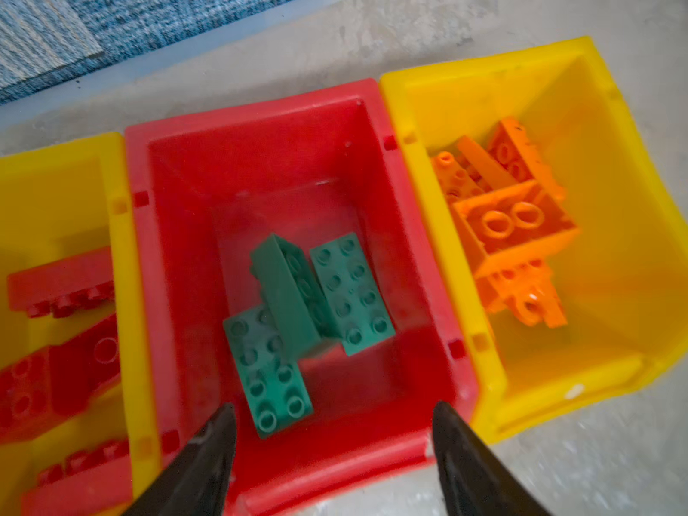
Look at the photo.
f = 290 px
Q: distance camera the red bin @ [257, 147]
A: About 0.149 metres
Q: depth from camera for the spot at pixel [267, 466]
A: About 0.143 metres
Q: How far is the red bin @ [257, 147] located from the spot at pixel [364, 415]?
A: About 0.154 metres
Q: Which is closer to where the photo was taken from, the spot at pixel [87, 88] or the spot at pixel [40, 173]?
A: The spot at pixel [40, 173]
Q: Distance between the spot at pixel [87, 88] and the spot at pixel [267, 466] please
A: About 0.301 metres
